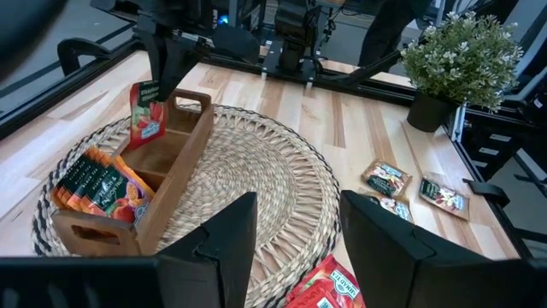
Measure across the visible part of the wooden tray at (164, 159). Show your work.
Actual size ≈ 9.5 cm
Opposite edges: (117, 151), (174, 208)
Apparent size = √((174 − 117)² + (208 − 151)²) = 81 px
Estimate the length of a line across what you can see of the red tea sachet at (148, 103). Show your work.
Actual size ≈ 7.0 cm
Opposite edges: (147, 142), (149, 81)
Apparent size = √((149 − 147)² + (142 − 81)²) = 61 px
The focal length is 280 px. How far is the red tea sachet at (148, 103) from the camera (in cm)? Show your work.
Distance = focal length × actual size ÷ apparent size = 280 × 7.0 ÷ 61 = 32.1 cm
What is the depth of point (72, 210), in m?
0.236
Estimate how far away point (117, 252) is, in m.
0.262
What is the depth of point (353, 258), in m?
0.091
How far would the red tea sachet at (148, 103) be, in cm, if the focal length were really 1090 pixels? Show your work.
Distance = focal length × actual size ÷ apparent size = 1090 × 7.0 ÷ 61 = 125.1 cm
